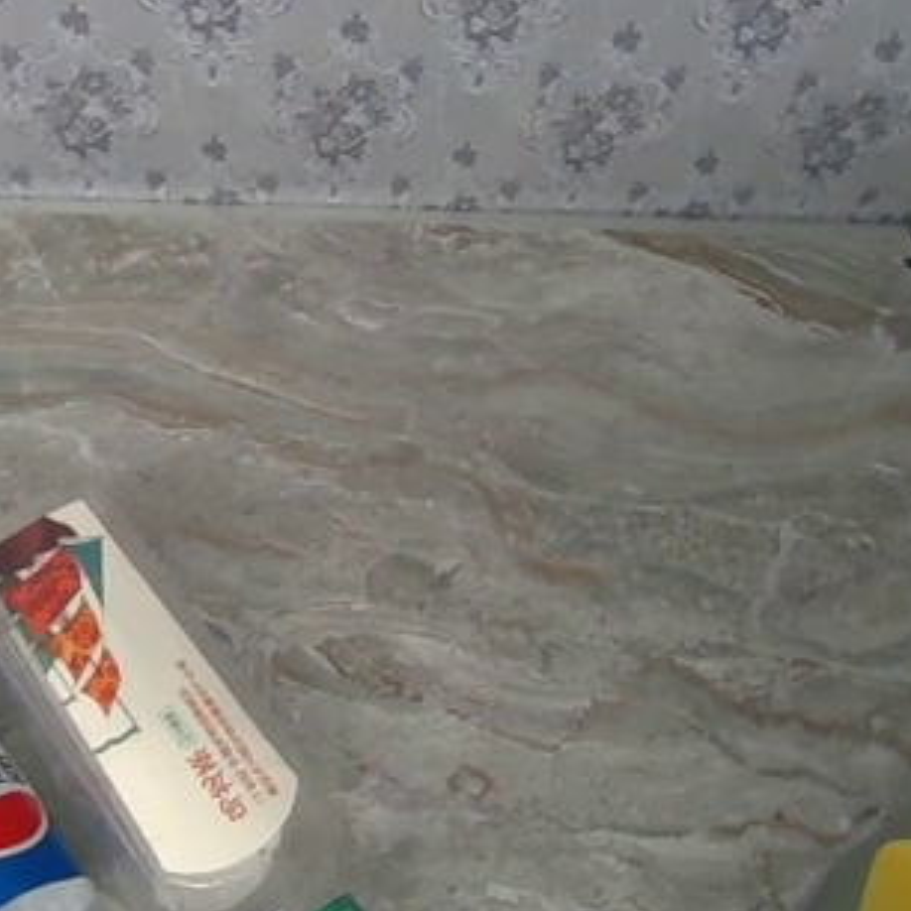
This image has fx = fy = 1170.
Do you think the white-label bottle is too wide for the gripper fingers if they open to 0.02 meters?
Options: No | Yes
Yes
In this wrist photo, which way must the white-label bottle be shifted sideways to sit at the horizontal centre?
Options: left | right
right
